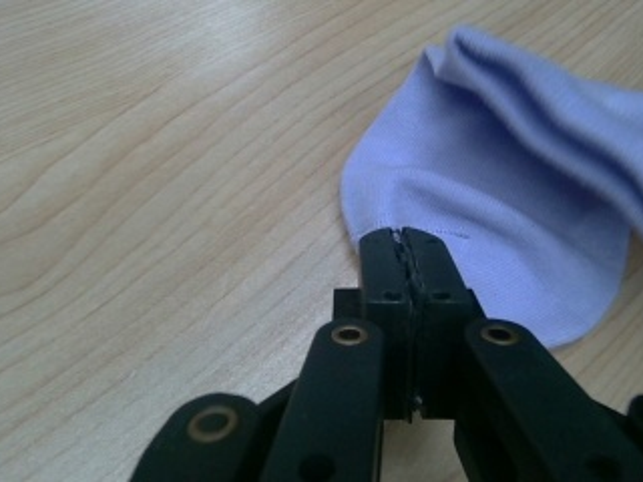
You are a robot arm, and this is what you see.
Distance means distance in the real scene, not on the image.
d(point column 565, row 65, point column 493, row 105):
3.0 in
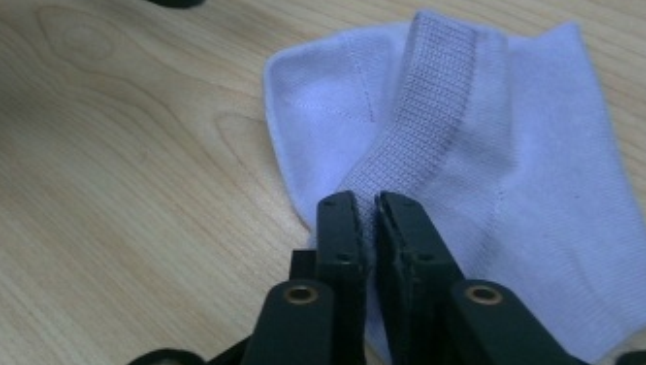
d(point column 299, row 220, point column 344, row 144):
1.0 in
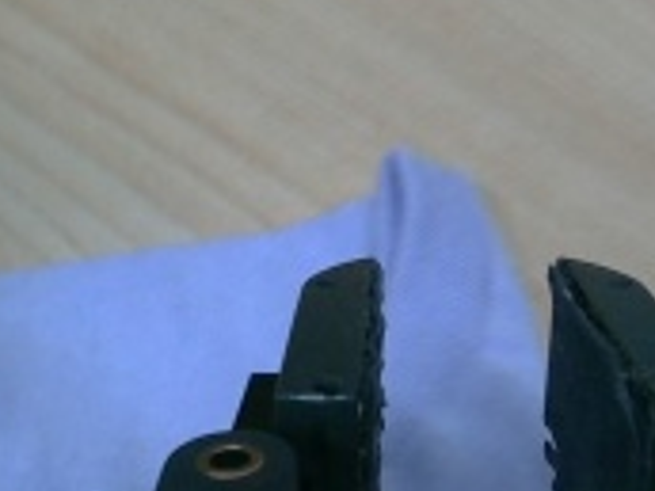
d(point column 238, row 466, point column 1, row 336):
4.1 in
